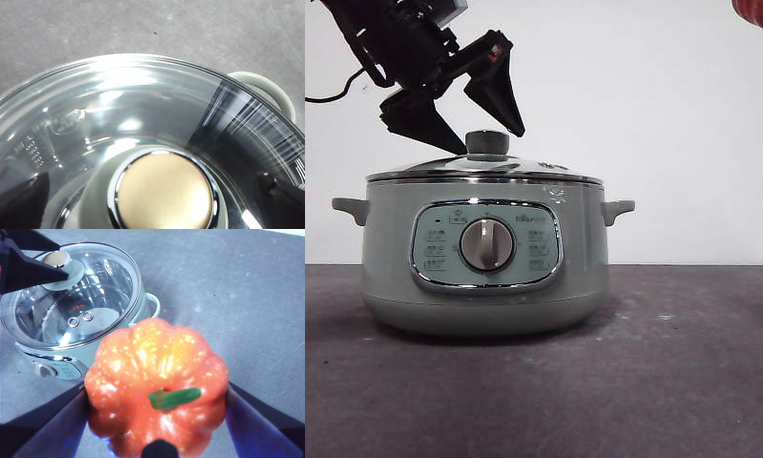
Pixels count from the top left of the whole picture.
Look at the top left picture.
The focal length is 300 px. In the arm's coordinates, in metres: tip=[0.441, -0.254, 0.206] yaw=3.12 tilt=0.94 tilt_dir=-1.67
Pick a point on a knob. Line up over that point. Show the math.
Knob: pixel (165, 203)
Where the gripper would land: (152, 180)
Error right in the image ≈ 0.005 m
Error up in the image ≈ -0.011 m
Image right, in the arm's axes = (cos(yaw), sin(yaw)) = (cos(3.12), sin(3.12)) = (-1.000, 0.022)
Image up, in the arm's axes = (-sin(yaw), cos(yaw)) = (-0.022, -1.000)
Move = error right × image right + error up × image up = 0.005 × (-1.000, 0.022) + (-0.011) × (-0.022, -1.000) = (-0.005, 0.011) m
New position = tip + move = (0.441, -0.254) + (-0.005, 0.011) = (0.436, -0.243) m
Length of the move = √((-0.005)² + 0.011²) = 0.012 m
Lined up before the move (within 0.02 m)? 0.012 < 0.02, so yes
